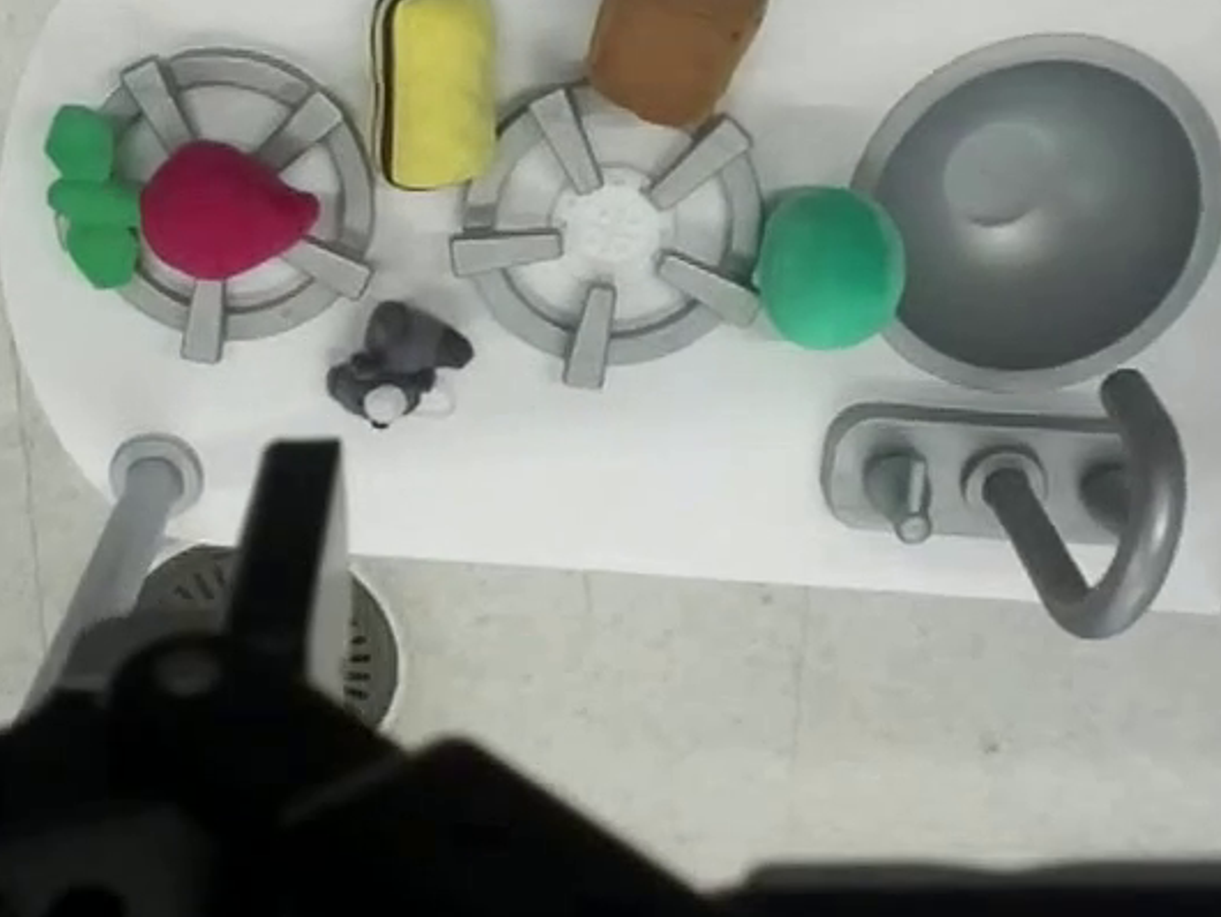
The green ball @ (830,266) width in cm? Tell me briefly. I'd estimate 6.0 centimeters.
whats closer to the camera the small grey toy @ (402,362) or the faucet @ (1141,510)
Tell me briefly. The faucet is in front.
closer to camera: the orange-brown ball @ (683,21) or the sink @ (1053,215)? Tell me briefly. The orange-brown ball is nearer.
